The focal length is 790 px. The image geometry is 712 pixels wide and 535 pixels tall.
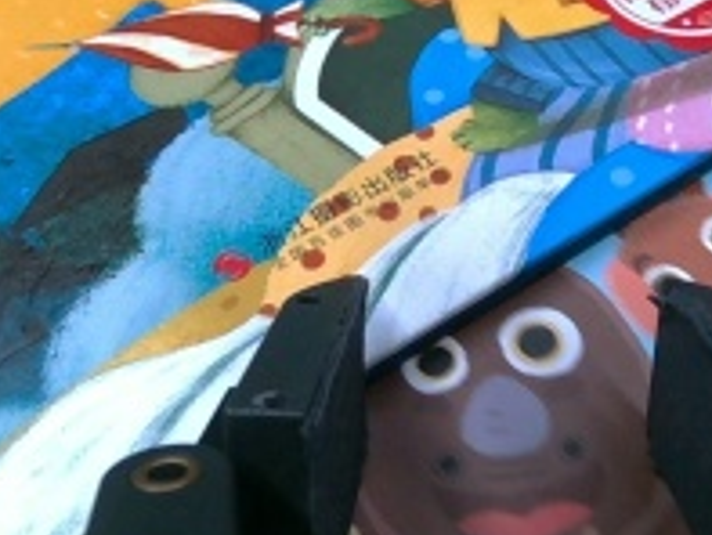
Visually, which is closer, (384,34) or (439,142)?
(439,142)

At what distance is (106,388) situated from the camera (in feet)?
0.312

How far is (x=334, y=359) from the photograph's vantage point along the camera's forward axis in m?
0.075

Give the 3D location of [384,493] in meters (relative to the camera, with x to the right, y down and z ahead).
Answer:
(0.004, 0.030, 0.105)

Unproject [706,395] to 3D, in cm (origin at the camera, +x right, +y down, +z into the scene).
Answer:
(3.5, 1.3, 7.6)

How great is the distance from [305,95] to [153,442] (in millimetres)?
65

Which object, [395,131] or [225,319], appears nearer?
[225,319]

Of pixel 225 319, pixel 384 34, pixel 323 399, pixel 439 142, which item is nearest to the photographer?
pixel 323 399

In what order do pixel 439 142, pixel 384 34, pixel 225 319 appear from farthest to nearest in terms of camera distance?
pixel 384 34 > pixel 439 142 > pixel 225 319

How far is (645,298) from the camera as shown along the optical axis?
0.117 m

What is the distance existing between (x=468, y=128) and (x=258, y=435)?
73 millimetres

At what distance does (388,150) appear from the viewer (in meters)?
0.120

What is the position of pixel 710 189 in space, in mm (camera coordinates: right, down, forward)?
(60, -13, 127)

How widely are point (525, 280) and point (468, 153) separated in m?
0.021

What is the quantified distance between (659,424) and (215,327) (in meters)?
0.059

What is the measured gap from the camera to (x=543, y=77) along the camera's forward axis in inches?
5.11

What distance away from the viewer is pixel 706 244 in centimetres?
12.2

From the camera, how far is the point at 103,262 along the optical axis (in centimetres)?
10.7

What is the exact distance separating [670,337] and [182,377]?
56 mm

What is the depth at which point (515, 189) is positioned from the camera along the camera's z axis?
112 mm

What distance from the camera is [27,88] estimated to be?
0.137 m

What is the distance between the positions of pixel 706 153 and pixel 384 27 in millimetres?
61
